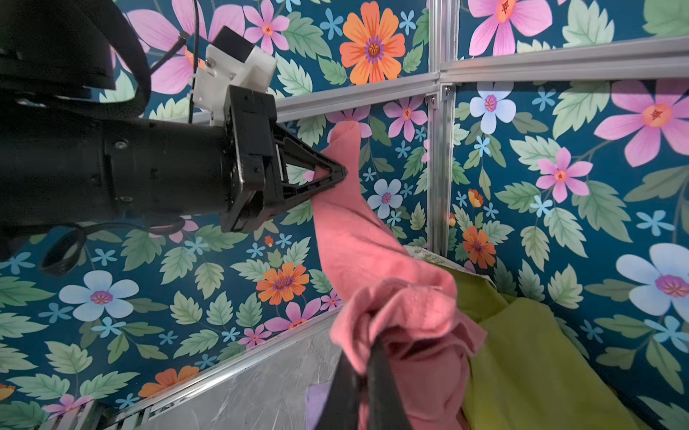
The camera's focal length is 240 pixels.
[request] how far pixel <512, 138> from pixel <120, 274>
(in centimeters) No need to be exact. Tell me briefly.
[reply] Measured in 3D, the distance from pixel <512, 138> to pixel <120, 274> is 64 cm.
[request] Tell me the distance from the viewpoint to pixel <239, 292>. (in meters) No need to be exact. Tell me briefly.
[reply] In camera coordinates, pixel <239, 292> has a depth of 0.47 m.
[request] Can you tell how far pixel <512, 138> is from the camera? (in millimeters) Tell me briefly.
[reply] The camera sees pixel <512, 138> at a depth of 379 mm.
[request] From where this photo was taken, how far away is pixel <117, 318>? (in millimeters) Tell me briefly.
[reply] The camera sees pixel <117, 318> at a depth of 395 mm.
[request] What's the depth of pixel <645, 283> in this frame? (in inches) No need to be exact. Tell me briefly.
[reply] Relative to the camera, pixel <645, 283> sits at a depth of 11 in.
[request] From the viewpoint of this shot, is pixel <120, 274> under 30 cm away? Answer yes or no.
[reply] No
